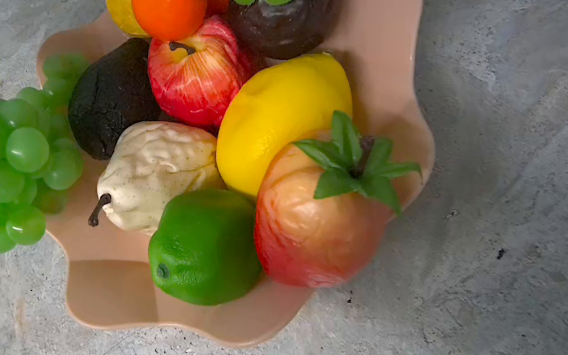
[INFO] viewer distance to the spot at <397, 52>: 232 mm
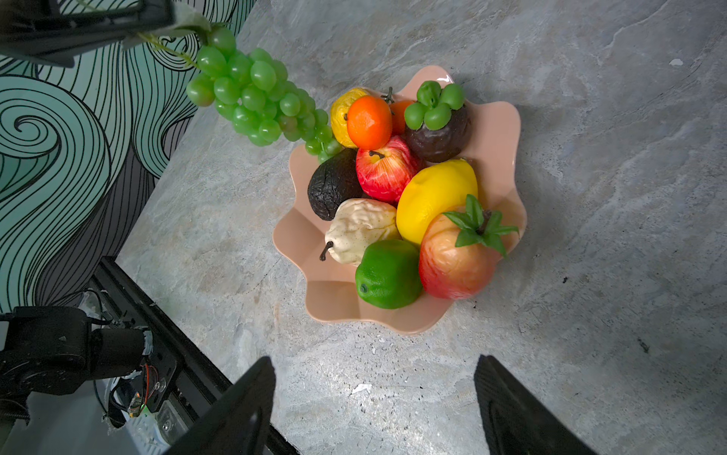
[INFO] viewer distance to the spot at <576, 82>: 261 mm
